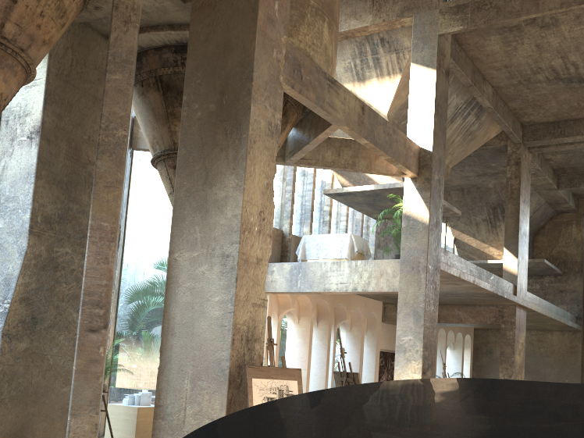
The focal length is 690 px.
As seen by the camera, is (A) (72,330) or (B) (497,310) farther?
(B) (497,310)

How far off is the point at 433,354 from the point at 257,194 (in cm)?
737

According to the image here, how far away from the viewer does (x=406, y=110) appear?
17.4 metres

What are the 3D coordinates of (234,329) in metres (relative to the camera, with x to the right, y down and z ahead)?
(-0.64, 1.25, 7.65)

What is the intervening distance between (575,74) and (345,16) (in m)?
6.08

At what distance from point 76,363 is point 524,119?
648 inches

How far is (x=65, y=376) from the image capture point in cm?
1034

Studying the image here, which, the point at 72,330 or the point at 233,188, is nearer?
the point at 233,188

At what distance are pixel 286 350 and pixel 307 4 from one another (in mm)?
45168

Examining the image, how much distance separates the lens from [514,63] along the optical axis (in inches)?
677

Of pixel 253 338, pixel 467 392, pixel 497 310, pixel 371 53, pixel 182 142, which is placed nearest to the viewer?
pixel 467 392

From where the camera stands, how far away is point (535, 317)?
23047 millimetres

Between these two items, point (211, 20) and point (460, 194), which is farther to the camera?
point (460, 194)

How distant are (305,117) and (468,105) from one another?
742 cm

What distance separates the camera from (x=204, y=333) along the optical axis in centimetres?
784

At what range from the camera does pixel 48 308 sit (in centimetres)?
1007

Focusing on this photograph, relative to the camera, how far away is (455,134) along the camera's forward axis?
64.2 feet

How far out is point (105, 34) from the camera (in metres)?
11.1

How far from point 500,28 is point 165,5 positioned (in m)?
8.59

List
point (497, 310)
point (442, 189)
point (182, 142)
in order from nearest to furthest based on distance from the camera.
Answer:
point (182, 142) < point (442, 189) < point (497, 310)

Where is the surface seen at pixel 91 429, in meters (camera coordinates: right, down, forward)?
(-2.28, 2.39, 7.70)

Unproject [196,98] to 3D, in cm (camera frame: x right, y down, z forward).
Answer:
(-117, -146, 872)

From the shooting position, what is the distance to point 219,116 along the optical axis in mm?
8448
